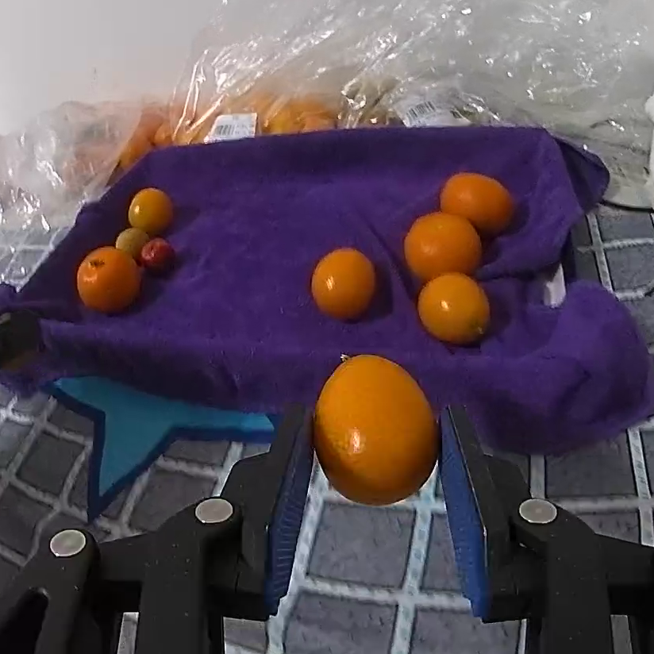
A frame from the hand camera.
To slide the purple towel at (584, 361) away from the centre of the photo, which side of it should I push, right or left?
Left

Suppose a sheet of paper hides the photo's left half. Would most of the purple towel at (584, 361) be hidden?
No

